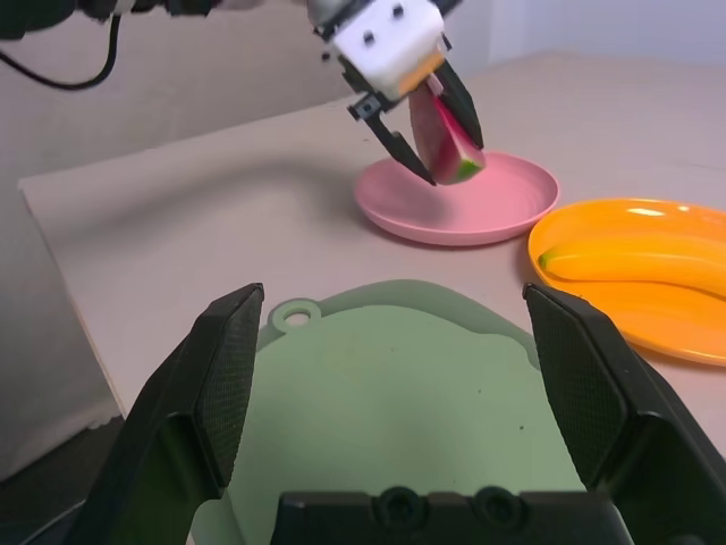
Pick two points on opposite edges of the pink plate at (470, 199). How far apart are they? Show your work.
Actual size ≈ 18.9 cm
Edge pixels: (360, 207), (558, 193)
Apparent size = √((558 − 360)² + (207 − 193)²) = 198 px
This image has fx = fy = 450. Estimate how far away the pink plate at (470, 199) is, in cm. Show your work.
Depth = focal length × actual size / apparent size = 450 × 18.9 / 198 = 43.0 cm
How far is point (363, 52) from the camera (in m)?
0.302
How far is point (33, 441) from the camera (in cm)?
119.7
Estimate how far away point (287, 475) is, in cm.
23.5
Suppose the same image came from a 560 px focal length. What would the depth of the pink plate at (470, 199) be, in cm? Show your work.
Depth = focal length × actual size / apparent size = 560 × 18.9 / 198 = 53.5 cm
